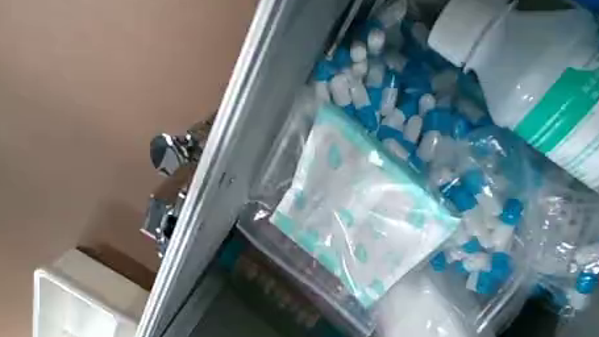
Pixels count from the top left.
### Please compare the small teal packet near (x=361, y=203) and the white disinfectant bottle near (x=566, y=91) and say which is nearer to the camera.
white disinfectant bottle

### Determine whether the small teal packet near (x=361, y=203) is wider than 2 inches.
Yes.

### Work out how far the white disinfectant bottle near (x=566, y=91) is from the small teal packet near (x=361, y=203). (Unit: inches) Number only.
3.2

